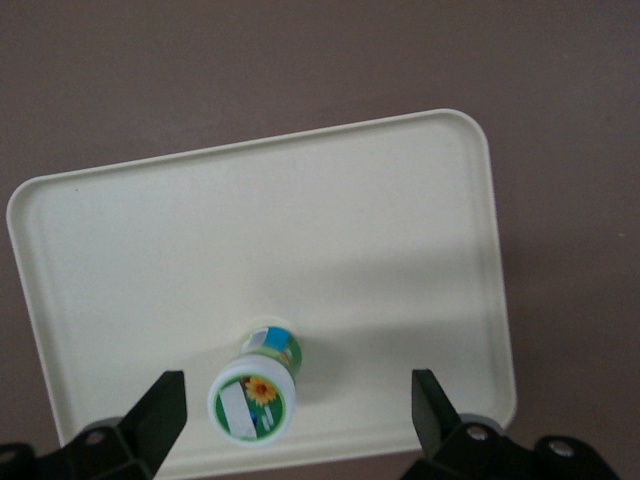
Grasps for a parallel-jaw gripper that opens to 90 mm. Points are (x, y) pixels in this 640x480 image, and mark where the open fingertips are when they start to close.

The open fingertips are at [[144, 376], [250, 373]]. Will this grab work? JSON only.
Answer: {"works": false, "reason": "finger_hits_object"}

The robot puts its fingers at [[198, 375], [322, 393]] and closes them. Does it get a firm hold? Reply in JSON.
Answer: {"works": true}

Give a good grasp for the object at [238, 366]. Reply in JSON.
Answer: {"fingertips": [[208, 363], [310, 404]]}

